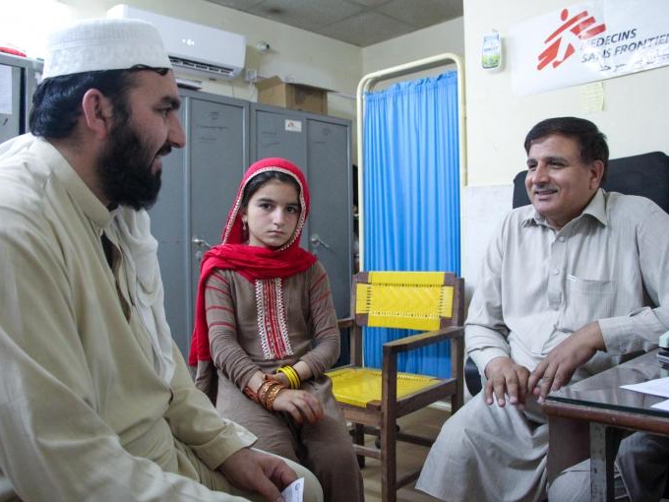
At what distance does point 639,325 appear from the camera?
1.49 metres

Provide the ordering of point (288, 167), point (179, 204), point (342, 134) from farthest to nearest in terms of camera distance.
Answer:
point (342, 134) → point (179, 204) → point (288, 167)

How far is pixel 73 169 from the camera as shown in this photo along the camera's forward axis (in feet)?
3.13

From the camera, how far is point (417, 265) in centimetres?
304

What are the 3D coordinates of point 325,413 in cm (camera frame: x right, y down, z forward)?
(-3, 45, 158)

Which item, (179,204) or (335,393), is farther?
(179,204)

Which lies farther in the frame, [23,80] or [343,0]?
[343,0]

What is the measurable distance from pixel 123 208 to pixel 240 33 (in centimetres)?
402

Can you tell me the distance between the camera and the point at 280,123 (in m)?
4.05

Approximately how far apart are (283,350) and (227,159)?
229 cm

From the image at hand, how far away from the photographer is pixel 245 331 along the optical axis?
1.71 meters

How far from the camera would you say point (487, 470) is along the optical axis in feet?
4.97

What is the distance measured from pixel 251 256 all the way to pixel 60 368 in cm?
103

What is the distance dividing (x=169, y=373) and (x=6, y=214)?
1.45 feet

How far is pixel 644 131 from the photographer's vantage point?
2202 millimetres

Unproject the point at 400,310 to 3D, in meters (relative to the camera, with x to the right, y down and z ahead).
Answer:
(0.31, 0.28, 2.66)

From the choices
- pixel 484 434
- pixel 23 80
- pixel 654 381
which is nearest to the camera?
pixel 654 381

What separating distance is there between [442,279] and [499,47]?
106 cm

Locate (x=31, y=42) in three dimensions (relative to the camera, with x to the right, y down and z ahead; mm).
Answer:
(-1947, -1339, 3684)

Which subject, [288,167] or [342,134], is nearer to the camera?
[288,167]

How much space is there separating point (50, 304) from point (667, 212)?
6.10ft

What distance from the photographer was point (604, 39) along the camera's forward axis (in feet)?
7.47

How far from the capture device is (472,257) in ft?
8.92
